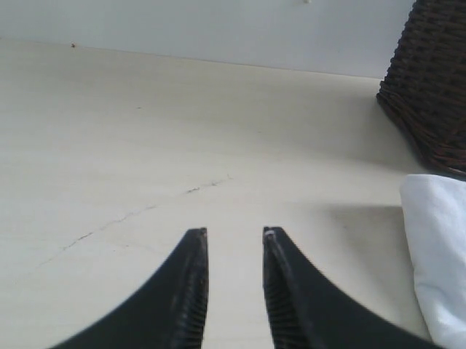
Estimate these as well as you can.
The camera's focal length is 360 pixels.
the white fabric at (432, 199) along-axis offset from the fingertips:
7.6 inches
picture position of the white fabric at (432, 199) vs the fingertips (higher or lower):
higher
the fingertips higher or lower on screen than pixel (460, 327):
higher
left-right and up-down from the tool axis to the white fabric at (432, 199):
7.1 inches right, then 3.1 inches down
